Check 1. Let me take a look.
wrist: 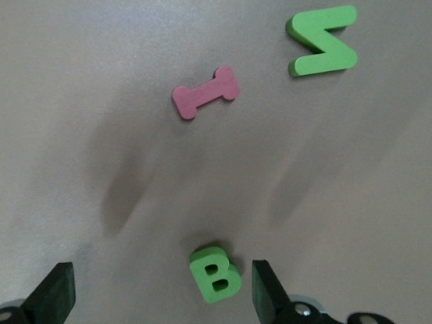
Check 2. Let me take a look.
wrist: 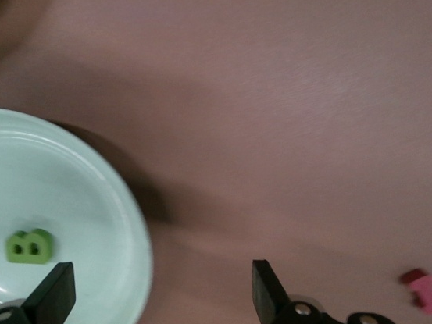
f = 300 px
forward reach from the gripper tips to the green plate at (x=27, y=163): 5 cm.
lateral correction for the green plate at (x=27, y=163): Left.
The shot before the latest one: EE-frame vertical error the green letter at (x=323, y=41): 12 cm up.
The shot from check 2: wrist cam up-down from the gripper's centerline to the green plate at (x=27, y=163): 5 cm up.
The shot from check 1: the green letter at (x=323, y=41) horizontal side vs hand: Right.
